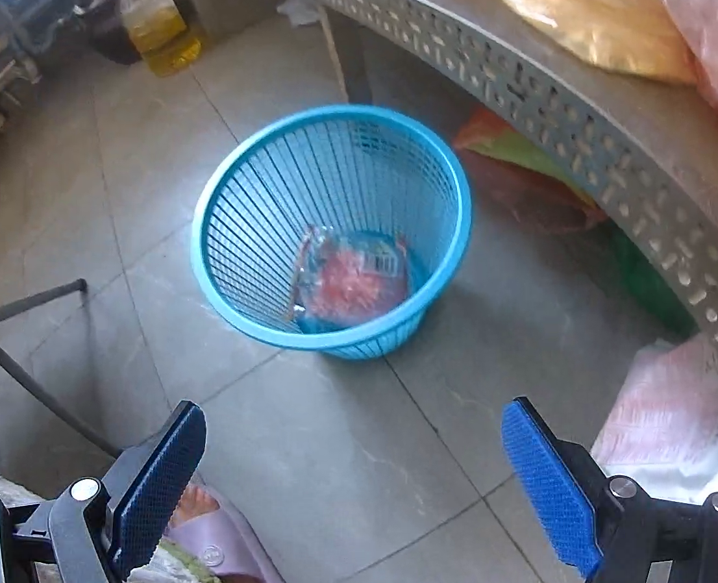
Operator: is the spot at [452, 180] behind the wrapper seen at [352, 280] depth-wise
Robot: no
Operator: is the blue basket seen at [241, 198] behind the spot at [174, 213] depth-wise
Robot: no
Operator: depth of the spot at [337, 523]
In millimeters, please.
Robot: 424 millimeters
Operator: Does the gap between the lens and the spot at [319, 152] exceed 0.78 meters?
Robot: no
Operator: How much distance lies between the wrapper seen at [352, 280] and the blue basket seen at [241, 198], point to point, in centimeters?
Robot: 17.1 centimeters
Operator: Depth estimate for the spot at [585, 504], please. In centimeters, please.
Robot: 6.1 centimeters
